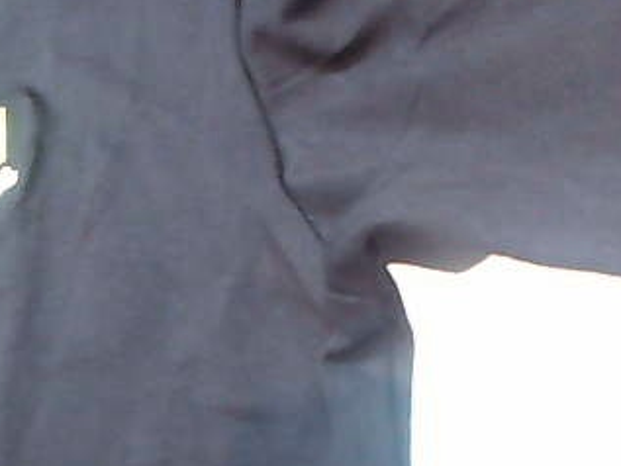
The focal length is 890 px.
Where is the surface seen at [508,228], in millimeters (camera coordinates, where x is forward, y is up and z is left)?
(176, 1, -37)

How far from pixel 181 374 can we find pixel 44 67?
0.395 feet

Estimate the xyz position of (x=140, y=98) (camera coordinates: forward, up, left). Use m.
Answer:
(0.240, 0.036, 0.046)

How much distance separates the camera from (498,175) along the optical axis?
18.1 centimetres

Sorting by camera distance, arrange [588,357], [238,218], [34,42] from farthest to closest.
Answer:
[34,42] > [238,218] > [588,357]

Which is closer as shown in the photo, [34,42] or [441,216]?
[441,216]

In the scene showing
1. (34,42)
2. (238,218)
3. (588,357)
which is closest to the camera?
(588,357)

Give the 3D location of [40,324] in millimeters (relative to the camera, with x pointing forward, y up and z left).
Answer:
(223, -23, 70)

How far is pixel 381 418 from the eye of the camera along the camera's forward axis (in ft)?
0.562

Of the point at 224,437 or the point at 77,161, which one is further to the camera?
the point at 77,161

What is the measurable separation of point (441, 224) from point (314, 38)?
0.062 meters

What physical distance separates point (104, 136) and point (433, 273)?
0.106m

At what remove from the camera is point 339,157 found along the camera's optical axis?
20.1 centimetres

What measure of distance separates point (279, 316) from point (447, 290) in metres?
0.036

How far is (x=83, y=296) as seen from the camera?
219 mm

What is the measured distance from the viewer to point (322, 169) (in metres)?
0.201

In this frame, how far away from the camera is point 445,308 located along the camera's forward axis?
0.576 feet

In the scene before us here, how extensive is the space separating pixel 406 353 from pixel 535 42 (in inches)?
2.69

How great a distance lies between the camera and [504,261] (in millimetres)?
174

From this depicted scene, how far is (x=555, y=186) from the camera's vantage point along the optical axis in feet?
0.572

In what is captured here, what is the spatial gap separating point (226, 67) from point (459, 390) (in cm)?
10.6

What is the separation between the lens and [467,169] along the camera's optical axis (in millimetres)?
185
